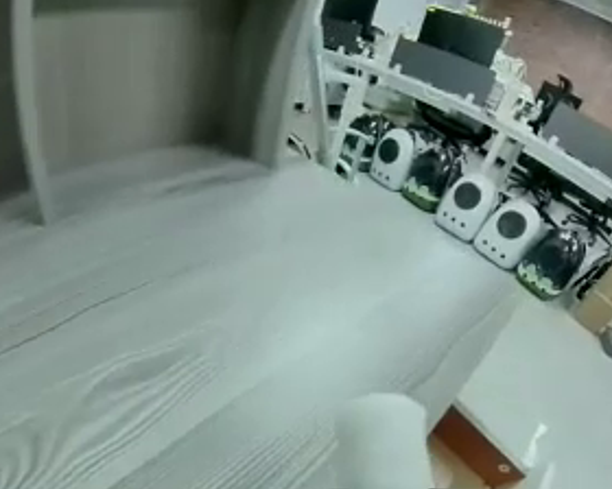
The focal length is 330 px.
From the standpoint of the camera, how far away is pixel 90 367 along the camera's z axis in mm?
165

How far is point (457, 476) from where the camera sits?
0.840 ft

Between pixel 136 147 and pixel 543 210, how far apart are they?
323.5 cm

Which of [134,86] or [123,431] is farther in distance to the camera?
[134,86]

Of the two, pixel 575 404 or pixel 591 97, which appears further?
pixel 591 97

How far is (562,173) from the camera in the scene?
1612 millimetres

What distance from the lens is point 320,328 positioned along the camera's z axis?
0.705 ft

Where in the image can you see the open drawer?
[479,446]

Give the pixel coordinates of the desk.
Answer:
(62, 387)

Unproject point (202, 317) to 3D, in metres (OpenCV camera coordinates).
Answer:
(-0.067, 0.044, 0.208)

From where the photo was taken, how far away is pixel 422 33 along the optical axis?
7.048ft

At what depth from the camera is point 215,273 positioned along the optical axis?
0.244m

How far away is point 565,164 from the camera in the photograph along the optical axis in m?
1.570

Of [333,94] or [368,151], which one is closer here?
[368,151]

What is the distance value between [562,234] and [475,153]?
1.689 meters

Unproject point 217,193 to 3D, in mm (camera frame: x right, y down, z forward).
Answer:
(-89, -53, 347)

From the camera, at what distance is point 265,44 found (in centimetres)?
37.5

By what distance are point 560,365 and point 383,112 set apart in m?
2.212

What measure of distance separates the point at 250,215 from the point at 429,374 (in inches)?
8.49
